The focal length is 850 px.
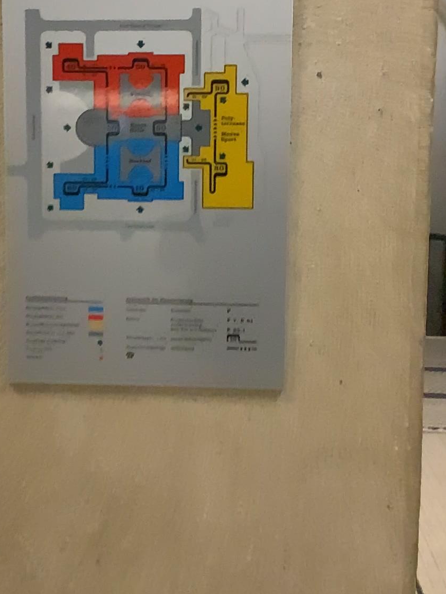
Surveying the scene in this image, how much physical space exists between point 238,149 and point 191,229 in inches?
5.3

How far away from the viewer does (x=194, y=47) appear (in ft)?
3.90

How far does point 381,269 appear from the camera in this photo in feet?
4.13

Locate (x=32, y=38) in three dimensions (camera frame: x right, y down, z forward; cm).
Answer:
(-28, -37, 119)

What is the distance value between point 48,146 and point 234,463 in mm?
551

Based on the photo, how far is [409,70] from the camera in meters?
1.20

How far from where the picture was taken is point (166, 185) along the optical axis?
123cm

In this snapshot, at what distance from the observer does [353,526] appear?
1320 mm

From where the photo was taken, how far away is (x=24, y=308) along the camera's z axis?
1.27m

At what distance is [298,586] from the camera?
1.34 metres

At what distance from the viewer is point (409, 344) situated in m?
1.27

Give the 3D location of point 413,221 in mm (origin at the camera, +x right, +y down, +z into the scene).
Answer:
(274, -110, 1233)

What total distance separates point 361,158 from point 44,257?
19.3 inches

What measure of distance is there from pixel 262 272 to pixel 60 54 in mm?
434

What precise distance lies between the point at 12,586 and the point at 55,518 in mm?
132

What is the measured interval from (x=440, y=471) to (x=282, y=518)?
297 cm

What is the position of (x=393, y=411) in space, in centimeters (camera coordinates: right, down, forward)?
(25, 17, 129)

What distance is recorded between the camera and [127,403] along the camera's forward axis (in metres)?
1.29
